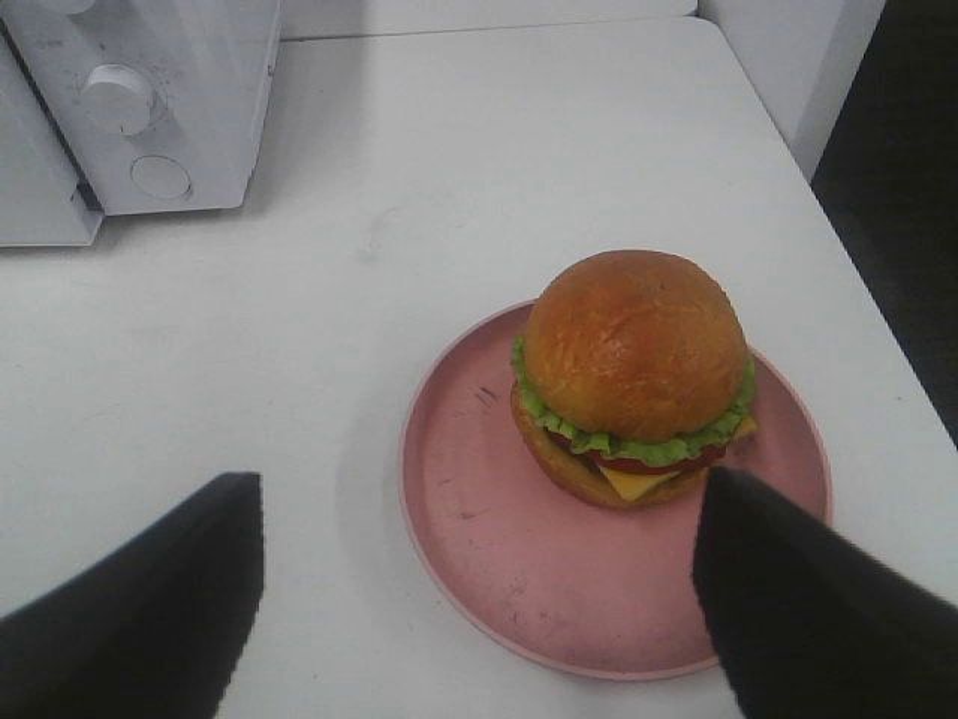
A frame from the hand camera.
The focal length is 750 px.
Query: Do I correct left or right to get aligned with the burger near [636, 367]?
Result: right
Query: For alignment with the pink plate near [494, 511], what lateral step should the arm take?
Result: right by 1.2 cm
